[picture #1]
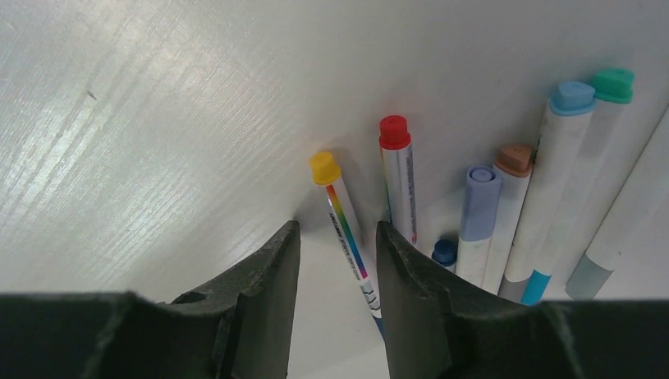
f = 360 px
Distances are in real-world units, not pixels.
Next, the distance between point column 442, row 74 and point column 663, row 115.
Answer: 8.0 cm
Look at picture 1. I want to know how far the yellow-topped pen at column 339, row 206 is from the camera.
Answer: 13.5 cm
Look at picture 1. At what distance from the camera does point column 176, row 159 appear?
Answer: 12.8 cm
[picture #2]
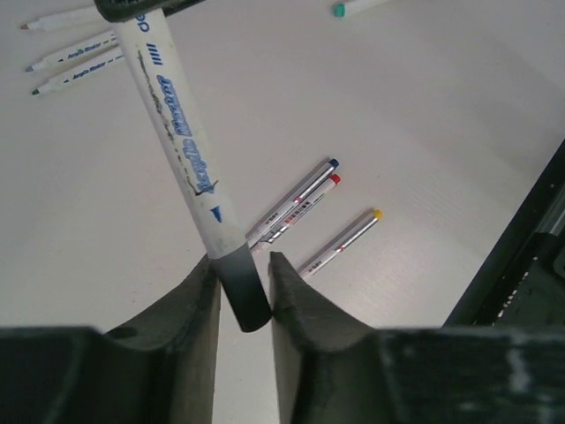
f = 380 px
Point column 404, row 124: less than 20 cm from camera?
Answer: no
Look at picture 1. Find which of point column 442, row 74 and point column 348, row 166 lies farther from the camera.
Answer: point column 348, row 166
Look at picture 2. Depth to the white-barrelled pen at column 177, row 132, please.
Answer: 9.9 cm
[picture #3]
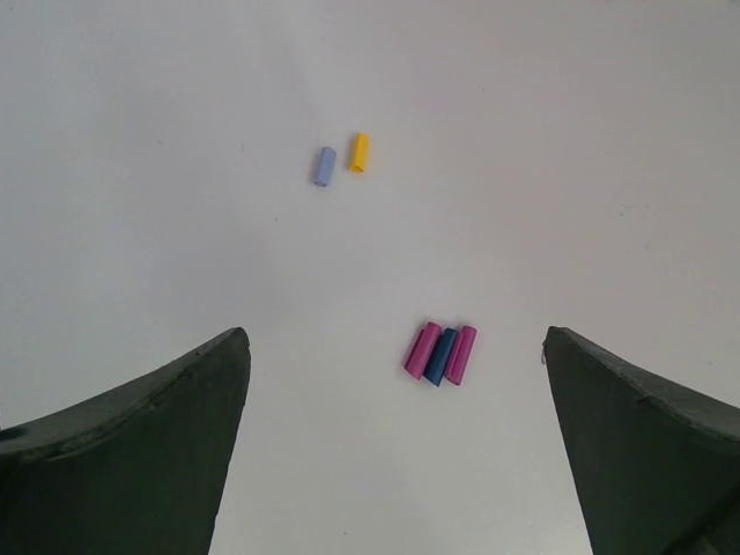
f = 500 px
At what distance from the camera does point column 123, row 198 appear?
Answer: 42.0 cm
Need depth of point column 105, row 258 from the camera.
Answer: 40.6 cm
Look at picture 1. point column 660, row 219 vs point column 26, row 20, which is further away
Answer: point column 660, row 219
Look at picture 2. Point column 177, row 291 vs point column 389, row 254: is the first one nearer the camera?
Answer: yes
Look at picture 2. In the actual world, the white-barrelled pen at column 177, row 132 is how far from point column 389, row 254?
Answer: 32.0 cm
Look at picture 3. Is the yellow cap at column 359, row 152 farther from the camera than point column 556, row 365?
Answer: yes
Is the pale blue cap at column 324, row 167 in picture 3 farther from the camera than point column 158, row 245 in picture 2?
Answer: yes
